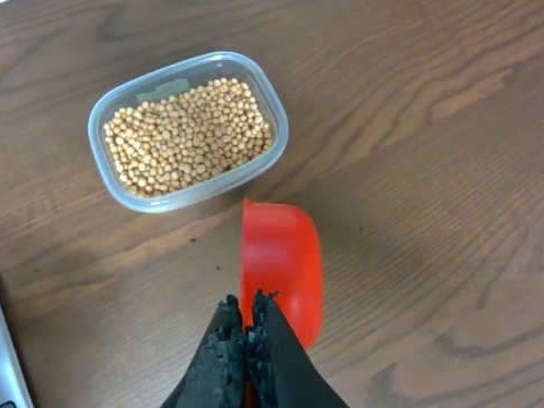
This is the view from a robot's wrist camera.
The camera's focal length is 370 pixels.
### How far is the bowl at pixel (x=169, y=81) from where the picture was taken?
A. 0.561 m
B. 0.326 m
B

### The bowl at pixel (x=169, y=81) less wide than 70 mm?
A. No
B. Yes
A

